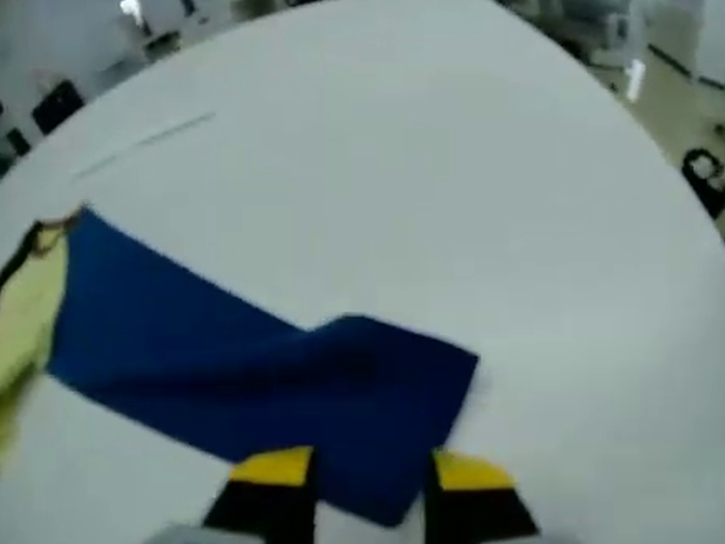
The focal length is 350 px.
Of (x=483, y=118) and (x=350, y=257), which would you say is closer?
(x=350, y=257)

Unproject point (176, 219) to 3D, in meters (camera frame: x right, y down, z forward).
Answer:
(-0.157, -0.046, 0.263)

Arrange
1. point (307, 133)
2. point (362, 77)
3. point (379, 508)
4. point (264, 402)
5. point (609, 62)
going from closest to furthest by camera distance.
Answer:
point (379, 508) < point (264, 402) < point (307, 133) < point (362, 77) < point (609, 62)

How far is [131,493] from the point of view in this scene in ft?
0.455

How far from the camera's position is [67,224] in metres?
0.317

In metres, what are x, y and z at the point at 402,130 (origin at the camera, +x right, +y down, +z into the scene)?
(0.032, -0.116, 0.267)

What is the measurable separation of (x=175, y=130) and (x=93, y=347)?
0.306 meters

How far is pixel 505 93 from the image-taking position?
0.920ft

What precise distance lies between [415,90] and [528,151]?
0.451 feet

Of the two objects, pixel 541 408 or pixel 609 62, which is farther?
pixel 609 62

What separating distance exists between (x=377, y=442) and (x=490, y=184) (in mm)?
171

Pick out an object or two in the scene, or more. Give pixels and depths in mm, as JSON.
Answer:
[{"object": "blue sleeve", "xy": [248, 359], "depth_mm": 168}]

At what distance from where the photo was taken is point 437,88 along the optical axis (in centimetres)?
30.1

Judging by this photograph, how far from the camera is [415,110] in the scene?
28.3 cm

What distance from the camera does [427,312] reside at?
172mm

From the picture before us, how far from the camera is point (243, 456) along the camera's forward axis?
0.145 metres

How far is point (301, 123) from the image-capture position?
306 millimetres

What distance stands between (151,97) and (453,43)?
561mm
